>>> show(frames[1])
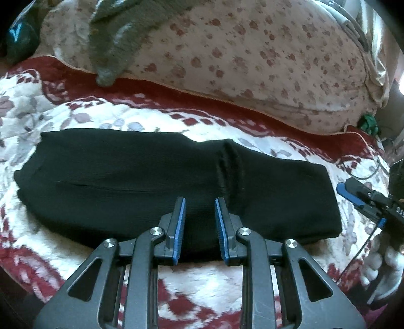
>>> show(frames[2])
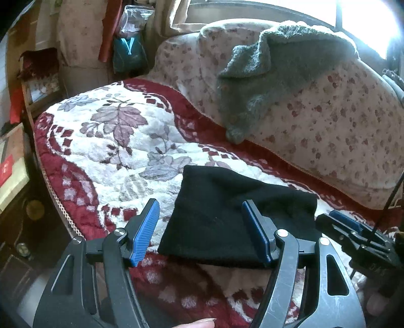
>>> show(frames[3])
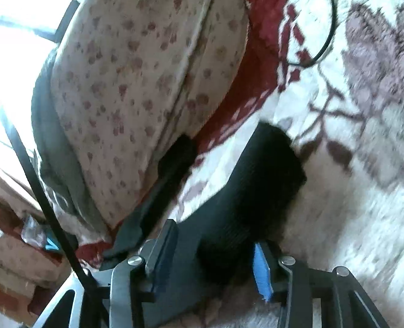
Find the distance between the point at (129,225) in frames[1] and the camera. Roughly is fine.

approximately 11 cm

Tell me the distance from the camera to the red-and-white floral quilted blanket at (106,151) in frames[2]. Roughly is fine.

approximately 30 cm

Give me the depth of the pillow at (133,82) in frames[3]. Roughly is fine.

approximately 40 cm

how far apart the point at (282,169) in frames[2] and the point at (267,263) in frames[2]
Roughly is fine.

approximately 42 cm

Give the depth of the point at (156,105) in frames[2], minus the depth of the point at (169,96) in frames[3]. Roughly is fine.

7 cm

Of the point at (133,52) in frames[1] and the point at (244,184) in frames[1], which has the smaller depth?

the point at (244,184) in frames[1]

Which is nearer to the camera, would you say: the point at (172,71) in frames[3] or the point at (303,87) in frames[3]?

the point at (303,87) in frames[3]

